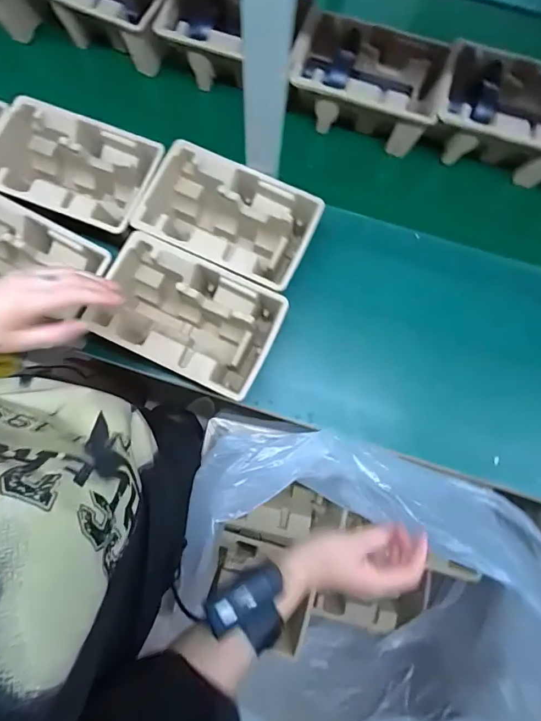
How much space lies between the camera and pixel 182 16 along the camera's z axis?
0.543 metres

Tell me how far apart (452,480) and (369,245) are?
14.37 inches

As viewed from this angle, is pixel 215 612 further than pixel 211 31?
No

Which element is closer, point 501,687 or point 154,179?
point 154,179

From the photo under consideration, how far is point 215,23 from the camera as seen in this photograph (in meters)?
0.542

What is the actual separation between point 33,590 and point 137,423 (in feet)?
0.798

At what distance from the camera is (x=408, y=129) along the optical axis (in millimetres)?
576

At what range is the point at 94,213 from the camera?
0.513 m

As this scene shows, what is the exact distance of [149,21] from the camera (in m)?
0.541

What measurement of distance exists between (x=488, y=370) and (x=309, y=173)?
437mm

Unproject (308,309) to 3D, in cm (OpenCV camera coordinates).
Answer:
(6.2, -8.7, 63.5)

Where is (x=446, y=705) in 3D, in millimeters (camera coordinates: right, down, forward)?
(267, 515, 674)

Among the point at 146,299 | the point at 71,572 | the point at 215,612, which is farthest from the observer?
the point at 146,299

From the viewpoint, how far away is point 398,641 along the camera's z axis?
2.487ft

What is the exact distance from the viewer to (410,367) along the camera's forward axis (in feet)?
2.175

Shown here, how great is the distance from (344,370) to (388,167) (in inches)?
14.29

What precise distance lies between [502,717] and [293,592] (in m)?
0.416

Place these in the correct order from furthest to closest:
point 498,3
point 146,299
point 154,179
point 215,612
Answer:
point 498,3 > point 146,299 > point 154,179 > point 215,612

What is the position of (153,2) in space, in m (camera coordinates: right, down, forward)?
(-0.179, -0.553, 0.546)

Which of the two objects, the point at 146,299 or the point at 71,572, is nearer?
the point at 71,572

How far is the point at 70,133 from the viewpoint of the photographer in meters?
0.530

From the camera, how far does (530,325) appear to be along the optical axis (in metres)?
0.625

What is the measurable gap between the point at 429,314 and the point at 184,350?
0.407 meters
